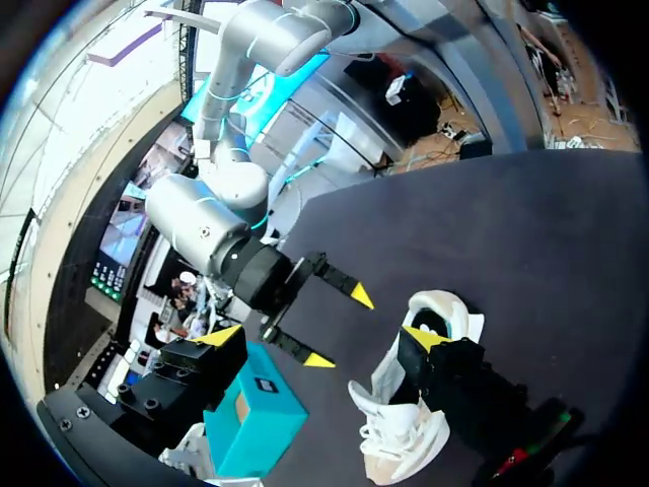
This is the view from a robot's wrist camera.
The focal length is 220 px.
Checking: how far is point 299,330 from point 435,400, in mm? Around 545 mm
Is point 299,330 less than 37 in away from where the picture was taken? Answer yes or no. Yes
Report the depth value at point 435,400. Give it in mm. Around 57 mm
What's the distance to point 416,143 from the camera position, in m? Around 1.867 m
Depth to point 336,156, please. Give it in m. Around 2.095 m
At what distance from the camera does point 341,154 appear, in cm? Around 203.3 cm
